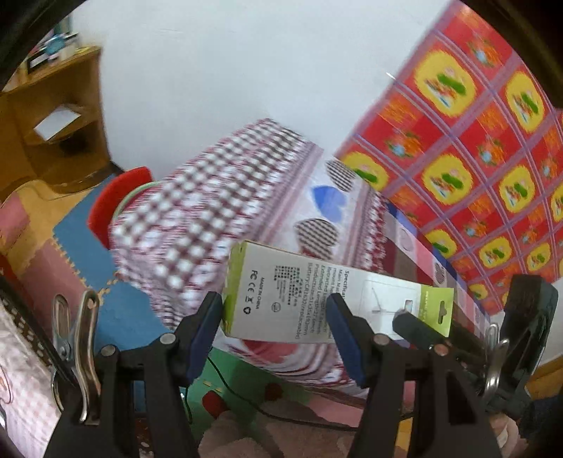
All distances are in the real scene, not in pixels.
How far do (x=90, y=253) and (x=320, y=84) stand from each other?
115.6cm

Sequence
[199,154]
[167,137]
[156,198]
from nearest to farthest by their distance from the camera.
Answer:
[156,198] → [199,154] → [167,137]

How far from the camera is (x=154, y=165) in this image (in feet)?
2.537

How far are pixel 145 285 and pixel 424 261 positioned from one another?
1.813 feet

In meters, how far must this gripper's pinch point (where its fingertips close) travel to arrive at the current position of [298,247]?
0.170

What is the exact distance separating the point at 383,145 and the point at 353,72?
0.157m

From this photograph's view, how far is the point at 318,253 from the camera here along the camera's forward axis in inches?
11.89

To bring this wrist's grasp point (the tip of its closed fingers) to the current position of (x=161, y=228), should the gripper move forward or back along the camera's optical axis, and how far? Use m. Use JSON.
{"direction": "forward", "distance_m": 0.104}

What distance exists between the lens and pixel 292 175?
357mm

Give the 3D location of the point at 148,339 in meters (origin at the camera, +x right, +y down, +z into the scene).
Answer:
(-0.537, 0.427, 0.750)

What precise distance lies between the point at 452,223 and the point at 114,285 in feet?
4.122

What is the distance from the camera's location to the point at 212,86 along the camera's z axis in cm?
42.0

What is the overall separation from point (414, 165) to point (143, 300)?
1.071 meters

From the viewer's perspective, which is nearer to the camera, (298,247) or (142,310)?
(298,247)

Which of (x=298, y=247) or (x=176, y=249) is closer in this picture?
(x=176, y=249)

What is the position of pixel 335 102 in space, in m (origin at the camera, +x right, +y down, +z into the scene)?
(0.124, -0.270, 0.346)

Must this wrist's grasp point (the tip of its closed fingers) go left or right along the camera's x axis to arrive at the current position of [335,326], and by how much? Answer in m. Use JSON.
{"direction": "right", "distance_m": 0.031}

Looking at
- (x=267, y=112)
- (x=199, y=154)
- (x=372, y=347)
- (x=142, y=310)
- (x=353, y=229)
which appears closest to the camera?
(x=372, y=347)

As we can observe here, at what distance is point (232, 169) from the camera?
12.47 inches

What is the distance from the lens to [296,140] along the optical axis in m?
0.405

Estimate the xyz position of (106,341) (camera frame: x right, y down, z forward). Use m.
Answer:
(-0.732, 0.442, 0.663)

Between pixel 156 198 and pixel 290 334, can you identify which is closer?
pixel 290 334

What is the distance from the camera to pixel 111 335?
685 mm

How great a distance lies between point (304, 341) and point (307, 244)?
200 mm

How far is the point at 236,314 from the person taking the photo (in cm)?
10.2

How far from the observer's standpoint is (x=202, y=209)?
0.266m

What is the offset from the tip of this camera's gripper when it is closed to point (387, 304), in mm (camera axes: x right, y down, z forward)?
(83, 11, 4)
